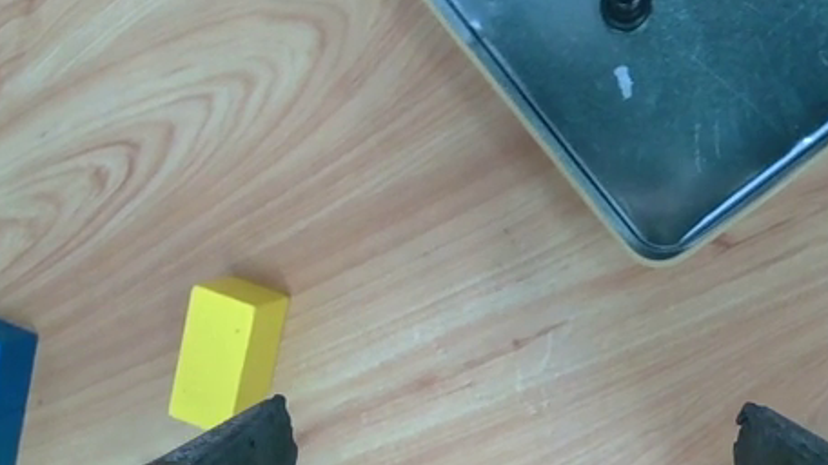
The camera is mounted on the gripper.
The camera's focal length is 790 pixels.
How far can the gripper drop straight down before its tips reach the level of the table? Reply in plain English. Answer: The drop is 12.3 centimetres.
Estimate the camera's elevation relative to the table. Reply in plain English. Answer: It's 26.3 centimetres up.
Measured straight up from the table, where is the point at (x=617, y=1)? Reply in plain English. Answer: It's 1.7 centimetres up.
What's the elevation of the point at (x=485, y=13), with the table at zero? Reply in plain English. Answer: It's 0.0 centimetres up.
